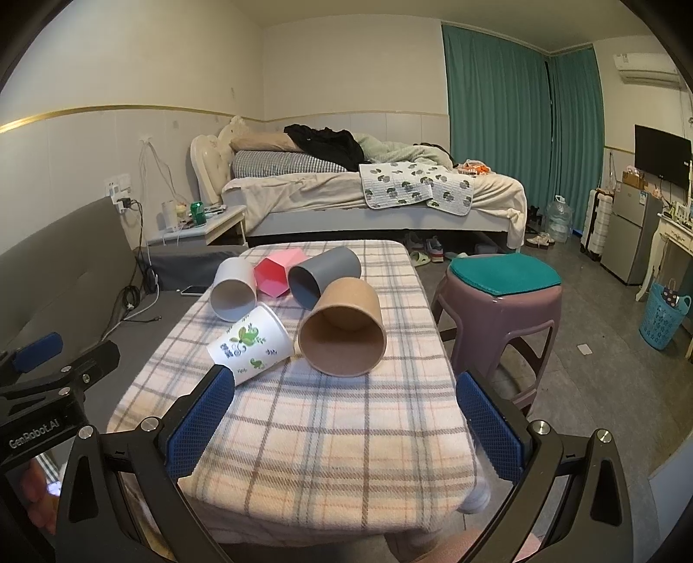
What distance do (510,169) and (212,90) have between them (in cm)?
330.1

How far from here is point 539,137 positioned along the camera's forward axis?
2328mm

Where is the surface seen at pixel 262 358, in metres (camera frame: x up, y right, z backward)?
(-0.069, -0.085, -0.258)

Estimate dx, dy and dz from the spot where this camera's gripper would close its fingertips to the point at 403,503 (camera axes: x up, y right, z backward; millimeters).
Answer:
(-124, 43, -23)

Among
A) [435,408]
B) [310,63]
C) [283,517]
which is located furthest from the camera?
[310,63]

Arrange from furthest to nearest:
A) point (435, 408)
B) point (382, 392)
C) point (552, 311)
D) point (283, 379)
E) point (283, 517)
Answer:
point (552, 311) → point (283, 379) → point (382, 392) → point (435, 408) → point (283, 517)

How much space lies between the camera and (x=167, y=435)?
0.057m

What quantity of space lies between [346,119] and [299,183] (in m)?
1.597

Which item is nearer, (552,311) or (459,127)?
(552,311)

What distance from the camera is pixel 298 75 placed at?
2.200m

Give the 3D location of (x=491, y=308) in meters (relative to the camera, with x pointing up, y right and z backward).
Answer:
(-0.034, 0.296, -0.487)

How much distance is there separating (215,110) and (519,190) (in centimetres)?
224.3

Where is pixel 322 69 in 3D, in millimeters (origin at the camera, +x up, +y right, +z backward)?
(2430, -255, -2167)

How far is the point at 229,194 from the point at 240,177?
0.186 m

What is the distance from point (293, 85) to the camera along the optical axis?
7.437 feet

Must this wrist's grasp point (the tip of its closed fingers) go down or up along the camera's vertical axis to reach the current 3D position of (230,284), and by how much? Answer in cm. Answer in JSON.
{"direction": "up", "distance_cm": 4.6}

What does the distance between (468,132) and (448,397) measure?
3240mm

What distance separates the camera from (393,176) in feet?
4.706

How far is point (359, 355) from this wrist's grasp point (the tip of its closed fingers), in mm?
167

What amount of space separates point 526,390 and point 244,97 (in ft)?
9.726

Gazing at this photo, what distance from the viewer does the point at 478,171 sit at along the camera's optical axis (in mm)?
1470

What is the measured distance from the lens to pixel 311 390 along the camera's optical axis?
262 mm

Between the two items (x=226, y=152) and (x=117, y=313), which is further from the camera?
(x=226, y=152)

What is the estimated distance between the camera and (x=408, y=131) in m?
2.500

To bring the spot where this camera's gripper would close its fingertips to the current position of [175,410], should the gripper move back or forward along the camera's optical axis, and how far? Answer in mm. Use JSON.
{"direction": "back", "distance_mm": 61}

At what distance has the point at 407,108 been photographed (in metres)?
2.378

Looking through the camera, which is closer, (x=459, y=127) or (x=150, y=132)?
(x=150, y=132)
